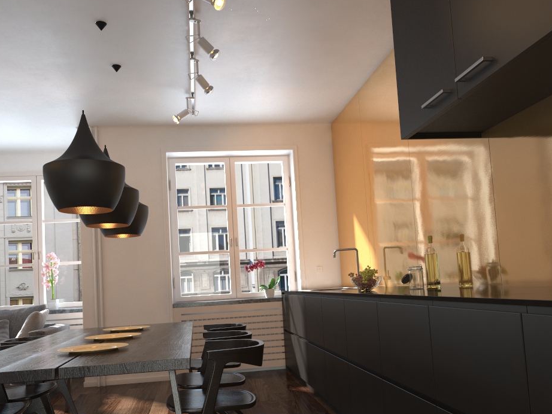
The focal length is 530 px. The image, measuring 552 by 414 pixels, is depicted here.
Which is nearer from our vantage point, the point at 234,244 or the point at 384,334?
the point at 384,334

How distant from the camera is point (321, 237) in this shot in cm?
605

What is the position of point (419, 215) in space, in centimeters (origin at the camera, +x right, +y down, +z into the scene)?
(105, 6, 389)

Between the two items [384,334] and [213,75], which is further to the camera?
[213,75]

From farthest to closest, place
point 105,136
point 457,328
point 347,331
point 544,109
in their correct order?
point 105,136 → point 347,331 → point 544,109 → point 457,328

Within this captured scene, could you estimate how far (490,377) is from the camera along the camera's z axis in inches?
67.1

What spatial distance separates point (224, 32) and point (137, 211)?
147 centimetres

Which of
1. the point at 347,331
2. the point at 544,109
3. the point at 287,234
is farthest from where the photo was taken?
the point at 287,234

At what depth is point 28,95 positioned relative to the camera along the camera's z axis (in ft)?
15.9

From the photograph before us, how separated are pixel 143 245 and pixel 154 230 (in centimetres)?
20

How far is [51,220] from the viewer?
6.55 m

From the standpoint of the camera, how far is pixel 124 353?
2516 mm

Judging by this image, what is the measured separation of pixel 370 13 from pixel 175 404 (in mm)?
2867

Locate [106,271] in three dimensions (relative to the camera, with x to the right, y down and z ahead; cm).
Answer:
(-182, 69, 564)

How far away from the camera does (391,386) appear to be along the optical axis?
8.48 feet

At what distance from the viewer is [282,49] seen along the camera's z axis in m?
4.22

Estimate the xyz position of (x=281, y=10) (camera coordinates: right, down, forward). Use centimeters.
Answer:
(4, -131, 363)

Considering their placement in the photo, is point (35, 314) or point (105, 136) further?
point (105, 136)

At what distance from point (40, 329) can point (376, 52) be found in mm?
4031

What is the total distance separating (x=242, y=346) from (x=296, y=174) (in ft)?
11.1

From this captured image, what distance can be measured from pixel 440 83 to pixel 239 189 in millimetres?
55266

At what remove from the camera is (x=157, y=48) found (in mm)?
4079

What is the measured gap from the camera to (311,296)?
4.42 meters
